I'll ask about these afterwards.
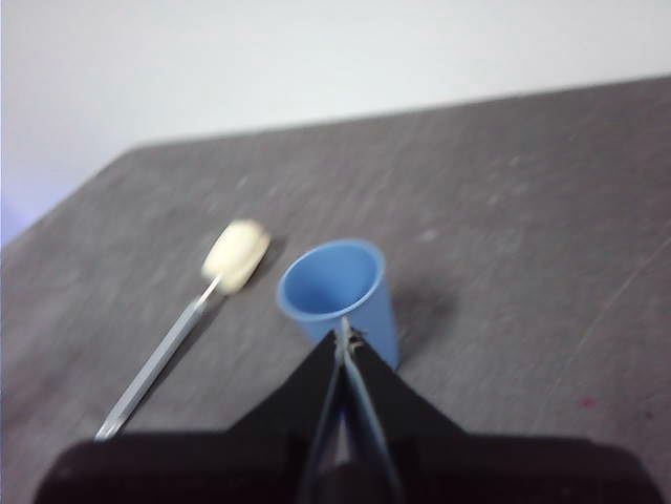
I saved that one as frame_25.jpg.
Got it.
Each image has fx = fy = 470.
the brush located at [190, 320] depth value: 0.512 meters
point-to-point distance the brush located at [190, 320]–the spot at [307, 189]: 0.258 meters
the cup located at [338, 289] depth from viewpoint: 0.403 meters
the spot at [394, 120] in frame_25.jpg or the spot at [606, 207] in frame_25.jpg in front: the spot at [606, 207] in frame_25.jpg
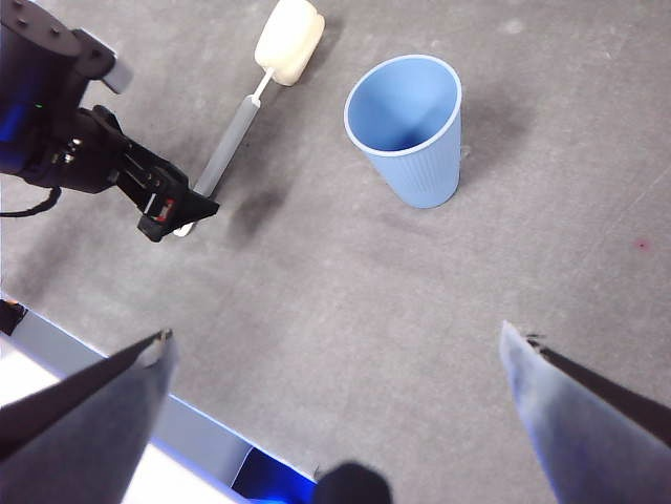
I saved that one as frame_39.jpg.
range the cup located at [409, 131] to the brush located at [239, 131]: 0.199 meters
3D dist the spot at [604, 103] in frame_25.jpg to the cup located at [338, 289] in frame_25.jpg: 0.460 meters
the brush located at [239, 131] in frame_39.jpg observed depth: 0.506 meters
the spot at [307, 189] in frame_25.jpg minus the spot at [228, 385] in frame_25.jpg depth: 0.232 meters
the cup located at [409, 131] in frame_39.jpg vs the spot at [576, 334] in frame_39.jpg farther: the cup located at [409, 131] in frame_39.jpg
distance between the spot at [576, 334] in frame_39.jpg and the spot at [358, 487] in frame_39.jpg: 0.285 meters
